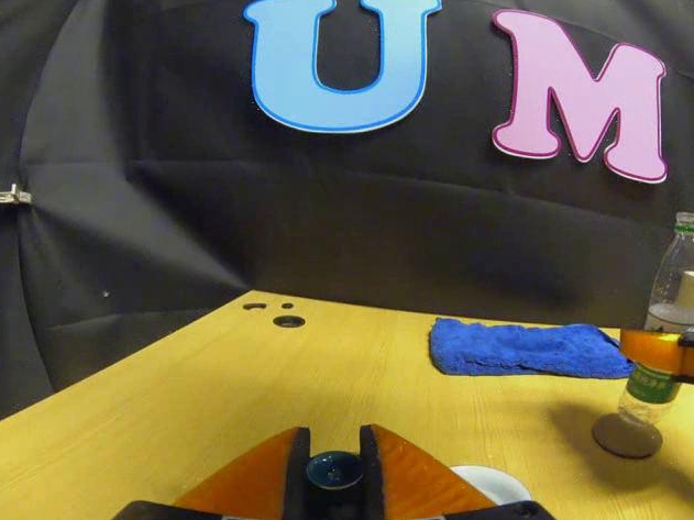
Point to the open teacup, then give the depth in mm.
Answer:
[494,483], 185 mm

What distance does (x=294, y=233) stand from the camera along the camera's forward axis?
0.66 meters

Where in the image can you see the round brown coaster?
(624,436)

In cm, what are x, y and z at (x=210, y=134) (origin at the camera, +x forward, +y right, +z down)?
(60.6, -25.7, -27.3)

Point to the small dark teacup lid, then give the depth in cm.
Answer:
(334, 474), 10.6 cm

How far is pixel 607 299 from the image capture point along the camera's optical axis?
0.56 m

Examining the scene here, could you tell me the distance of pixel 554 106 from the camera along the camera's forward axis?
0.46m

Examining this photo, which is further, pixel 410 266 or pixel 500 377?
pixel 410 266

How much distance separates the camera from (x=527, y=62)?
0.44 metres

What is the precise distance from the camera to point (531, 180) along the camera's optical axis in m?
0.53

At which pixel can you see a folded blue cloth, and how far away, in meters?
[526, 349], 0.483 meters

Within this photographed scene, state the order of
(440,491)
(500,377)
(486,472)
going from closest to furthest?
(440,491), (486,472), (500,377)

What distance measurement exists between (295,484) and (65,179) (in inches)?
30.40

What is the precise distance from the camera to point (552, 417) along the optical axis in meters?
0.32

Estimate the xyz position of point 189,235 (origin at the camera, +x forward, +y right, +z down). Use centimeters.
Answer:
(70.4, -33.3, -6.0)

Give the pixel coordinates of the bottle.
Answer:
(673,280)

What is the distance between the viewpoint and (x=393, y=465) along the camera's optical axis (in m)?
0.10

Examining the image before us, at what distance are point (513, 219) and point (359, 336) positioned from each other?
0.35 m

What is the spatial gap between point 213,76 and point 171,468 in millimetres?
690

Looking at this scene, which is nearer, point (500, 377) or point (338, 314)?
point (500, 377)

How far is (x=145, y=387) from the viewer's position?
0.35 metres

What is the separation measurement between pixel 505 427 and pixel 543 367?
162 mm
